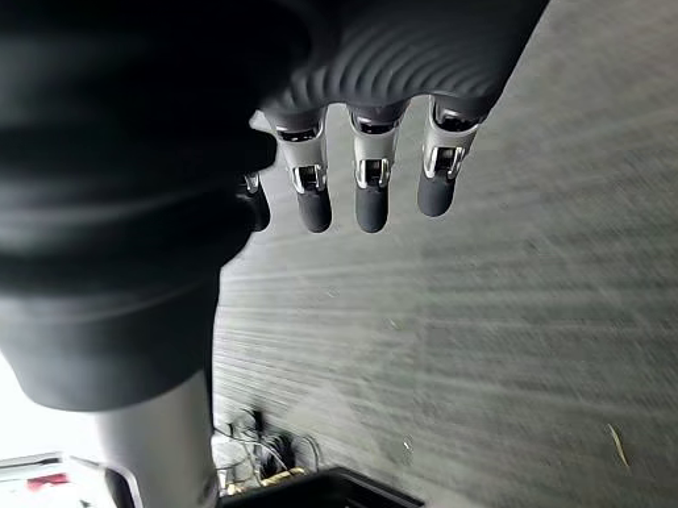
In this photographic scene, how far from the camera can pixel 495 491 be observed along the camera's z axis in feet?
2.009

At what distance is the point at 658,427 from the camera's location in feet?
1.577

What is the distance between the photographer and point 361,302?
0.903 metres

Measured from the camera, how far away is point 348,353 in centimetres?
90.5

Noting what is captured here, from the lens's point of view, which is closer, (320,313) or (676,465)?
(676,465)

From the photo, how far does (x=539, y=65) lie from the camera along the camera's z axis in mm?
682

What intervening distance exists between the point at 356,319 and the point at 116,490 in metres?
0.826

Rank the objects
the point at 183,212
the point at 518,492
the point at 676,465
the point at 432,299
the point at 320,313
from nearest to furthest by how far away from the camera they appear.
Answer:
the point at 183,212
the point at 676,465
the point at 518,492
the point at 432,299
the point at 320,313

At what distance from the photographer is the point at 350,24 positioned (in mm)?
66

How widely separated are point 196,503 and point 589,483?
2.011 ft

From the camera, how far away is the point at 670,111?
53.7 centimetres

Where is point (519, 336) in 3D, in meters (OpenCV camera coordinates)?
(0.279, 0.129, 0.627)

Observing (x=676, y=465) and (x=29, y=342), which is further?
(x=676, y=465)

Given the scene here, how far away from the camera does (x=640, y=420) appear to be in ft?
1.626

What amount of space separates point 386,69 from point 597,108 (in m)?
0.663

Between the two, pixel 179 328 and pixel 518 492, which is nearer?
pixel 179 328

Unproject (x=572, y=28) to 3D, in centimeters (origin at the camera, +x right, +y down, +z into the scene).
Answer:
(36.1, -34.8, 65.2)

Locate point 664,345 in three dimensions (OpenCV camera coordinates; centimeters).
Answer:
(40.0, 11.3, 49.3)

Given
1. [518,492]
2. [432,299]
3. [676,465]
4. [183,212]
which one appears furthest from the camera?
[432,299]

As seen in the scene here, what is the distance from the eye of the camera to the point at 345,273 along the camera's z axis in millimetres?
957

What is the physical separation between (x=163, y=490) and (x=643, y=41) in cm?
75.2

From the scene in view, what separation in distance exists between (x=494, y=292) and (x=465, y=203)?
0.173 meters
